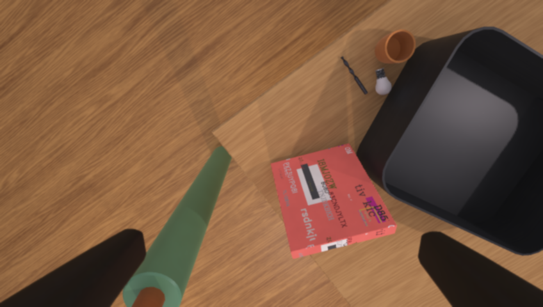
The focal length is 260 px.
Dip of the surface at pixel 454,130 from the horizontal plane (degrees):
0
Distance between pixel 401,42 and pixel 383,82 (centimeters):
5.4
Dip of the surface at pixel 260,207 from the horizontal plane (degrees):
0
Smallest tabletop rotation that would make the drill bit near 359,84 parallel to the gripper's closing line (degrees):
52
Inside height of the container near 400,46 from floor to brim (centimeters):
2.8
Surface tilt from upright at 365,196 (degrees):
29
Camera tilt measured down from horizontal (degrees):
75
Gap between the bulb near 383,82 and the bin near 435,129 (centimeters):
0.6
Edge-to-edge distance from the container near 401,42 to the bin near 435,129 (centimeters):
1.4
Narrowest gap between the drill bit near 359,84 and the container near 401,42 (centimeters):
3.4
